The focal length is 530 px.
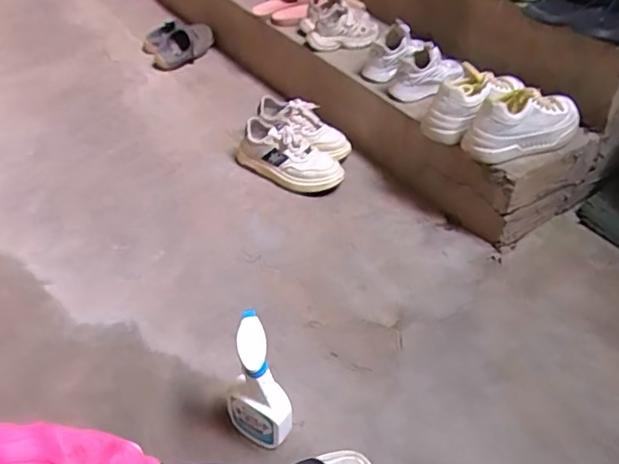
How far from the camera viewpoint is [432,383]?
0.876 metres

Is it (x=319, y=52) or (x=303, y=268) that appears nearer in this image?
(x=303, y=268)

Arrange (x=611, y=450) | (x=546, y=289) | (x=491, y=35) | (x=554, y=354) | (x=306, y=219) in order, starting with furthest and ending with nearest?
(x=491, y=35)
(x=306, y=219)
(x=546, y=289)
(x=554, y=354)
(x=611, y=450)

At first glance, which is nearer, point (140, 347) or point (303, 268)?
point (140, 347)

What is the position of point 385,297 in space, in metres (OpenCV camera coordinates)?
(0.146, 0.126, 1.020)

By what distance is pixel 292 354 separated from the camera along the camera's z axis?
3.063 feet

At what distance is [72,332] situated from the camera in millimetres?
953

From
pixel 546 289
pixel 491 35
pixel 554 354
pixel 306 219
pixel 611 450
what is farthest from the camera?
pixel 491 35

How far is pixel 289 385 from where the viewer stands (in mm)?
884

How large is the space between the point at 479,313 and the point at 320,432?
14.83 inches

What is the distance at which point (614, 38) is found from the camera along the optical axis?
1017 mm

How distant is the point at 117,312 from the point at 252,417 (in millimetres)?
387

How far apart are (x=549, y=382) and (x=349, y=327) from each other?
352 mm

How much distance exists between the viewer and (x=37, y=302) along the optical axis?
3.306 ft

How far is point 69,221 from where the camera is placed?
1179 mm

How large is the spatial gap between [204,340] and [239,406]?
203 millimetres

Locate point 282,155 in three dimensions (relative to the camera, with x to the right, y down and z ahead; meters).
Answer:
(-0.061, -0.173, 1.199)

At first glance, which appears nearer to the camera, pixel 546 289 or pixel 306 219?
pixel 546 289

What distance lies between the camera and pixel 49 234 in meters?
1.149

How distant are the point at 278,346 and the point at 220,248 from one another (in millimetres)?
252

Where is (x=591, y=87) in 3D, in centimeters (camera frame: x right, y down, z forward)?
(56.7, -29.1, 106.4)

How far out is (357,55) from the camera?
145.8cm

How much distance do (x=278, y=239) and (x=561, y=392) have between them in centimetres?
59.6
